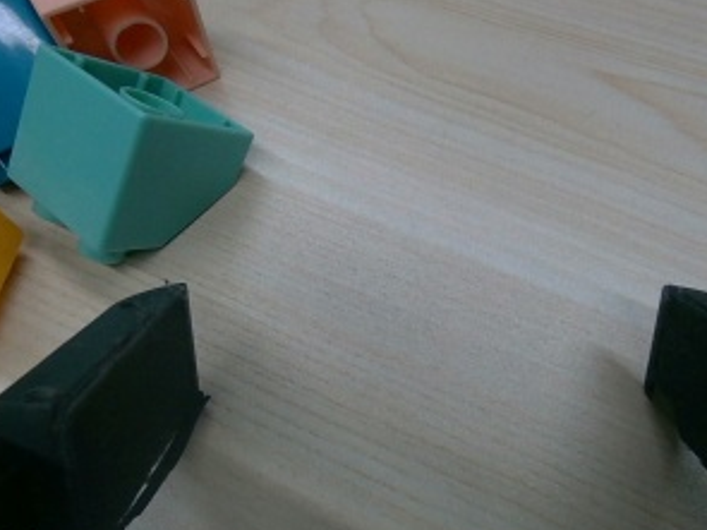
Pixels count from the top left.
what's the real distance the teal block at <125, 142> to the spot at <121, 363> 48 mm
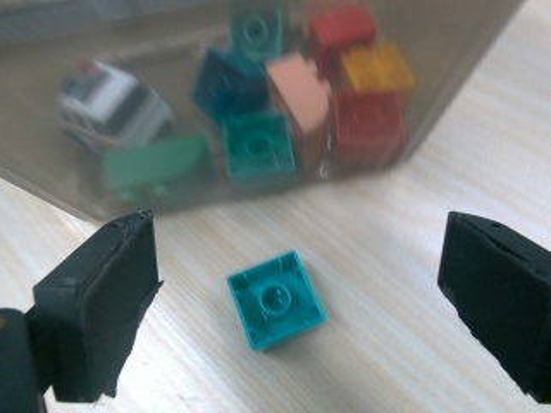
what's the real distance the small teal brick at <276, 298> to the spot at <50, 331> 107 mm
